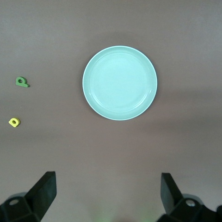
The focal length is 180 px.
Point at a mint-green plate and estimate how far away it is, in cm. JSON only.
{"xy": [120, 83], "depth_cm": 49.4}
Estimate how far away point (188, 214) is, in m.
0.094
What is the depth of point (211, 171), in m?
0.585
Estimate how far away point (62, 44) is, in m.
0.465
